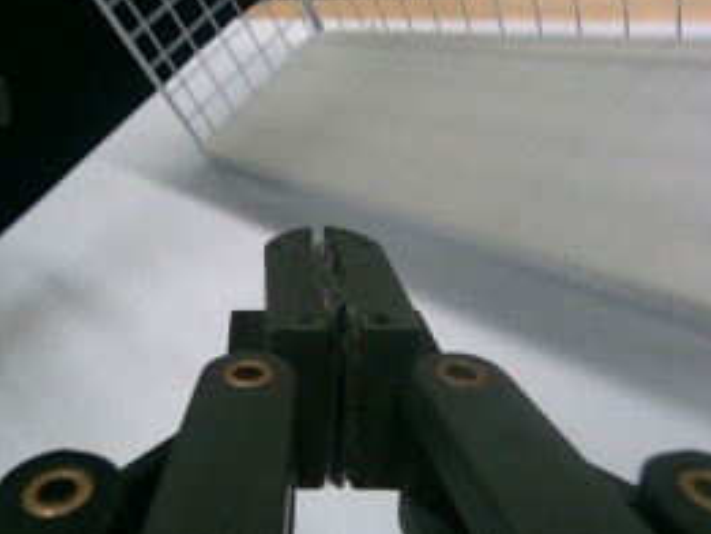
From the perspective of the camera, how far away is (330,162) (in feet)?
1.248

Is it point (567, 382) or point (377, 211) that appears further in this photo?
point (377, 211)

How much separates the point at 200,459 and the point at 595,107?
0.316 m

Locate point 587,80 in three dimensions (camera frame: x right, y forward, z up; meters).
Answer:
(0.123, 0.337, 0.101)

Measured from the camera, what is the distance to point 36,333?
1.338 ft

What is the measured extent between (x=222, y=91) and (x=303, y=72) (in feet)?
0.225

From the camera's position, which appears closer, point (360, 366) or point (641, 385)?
point (360, 366)

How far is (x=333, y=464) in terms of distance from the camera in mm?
85

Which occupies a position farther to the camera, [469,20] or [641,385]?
[469,20]

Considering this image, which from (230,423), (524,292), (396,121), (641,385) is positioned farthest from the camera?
(396,121)

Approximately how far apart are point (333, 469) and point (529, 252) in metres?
0.216

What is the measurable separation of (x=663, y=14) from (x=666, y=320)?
18.9 centimetres

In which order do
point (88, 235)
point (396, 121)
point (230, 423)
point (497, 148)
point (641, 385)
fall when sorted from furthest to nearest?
point (88, 235), point (396, 121), point (497, 148), point (641, 385), point (230, 423)

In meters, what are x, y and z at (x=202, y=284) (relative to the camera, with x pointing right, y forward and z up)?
(-0.099, 0.374, -0.011)

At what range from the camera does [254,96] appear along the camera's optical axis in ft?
1.570

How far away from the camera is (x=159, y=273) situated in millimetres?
398

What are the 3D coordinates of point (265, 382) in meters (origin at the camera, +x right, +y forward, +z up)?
(-0.010, 0.068, -0.013)

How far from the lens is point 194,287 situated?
37.6 cm

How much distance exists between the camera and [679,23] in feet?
1.092

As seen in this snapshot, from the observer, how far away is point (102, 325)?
0.386 m

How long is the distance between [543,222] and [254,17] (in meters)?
0.429

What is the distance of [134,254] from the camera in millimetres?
425

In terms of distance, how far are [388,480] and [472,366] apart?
22 mm
